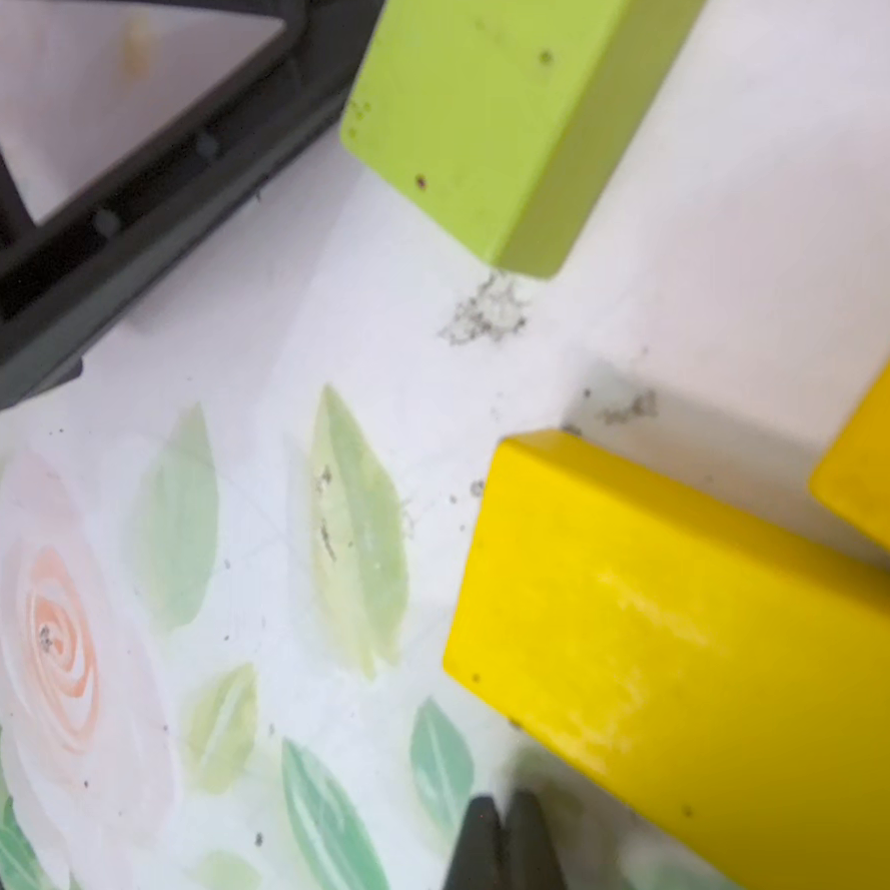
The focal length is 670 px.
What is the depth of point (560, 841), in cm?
9.4
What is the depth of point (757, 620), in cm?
6.2
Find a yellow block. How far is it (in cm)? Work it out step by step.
Position in the image: (774, 693)
Edge pixels: (683, 840), (870, 567)
Span in pixels = √((870 − 683)² + (840 − 567)²) = 331 px
Real span ≈ 3.1 cm
Distance from the camera = focal length × real span / span in pixels = 670 × 3.1 / 331 = 6.3 cm
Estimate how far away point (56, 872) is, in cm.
19.0
